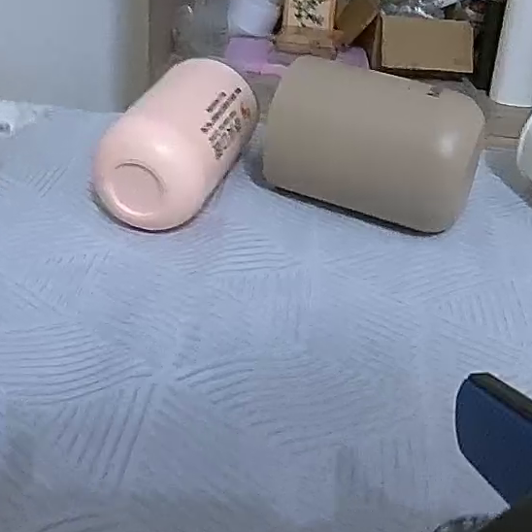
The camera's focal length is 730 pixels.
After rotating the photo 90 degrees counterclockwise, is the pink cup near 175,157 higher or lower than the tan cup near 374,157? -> Lower
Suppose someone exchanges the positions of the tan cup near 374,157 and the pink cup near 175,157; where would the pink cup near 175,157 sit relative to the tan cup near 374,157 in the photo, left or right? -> Right
